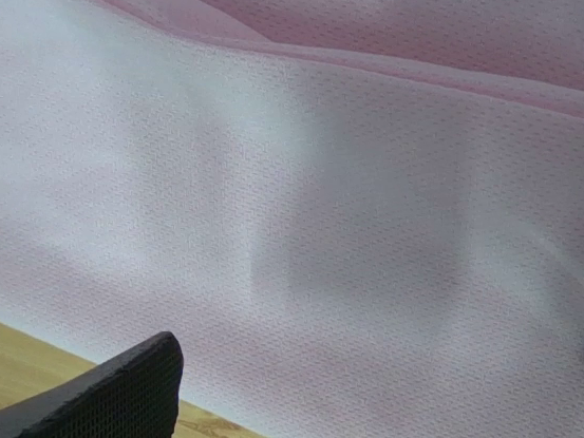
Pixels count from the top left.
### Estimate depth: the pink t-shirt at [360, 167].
5.7 inches

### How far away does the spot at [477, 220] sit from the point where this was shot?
5.4 inches

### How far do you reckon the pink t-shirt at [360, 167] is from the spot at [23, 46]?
3.3 inches

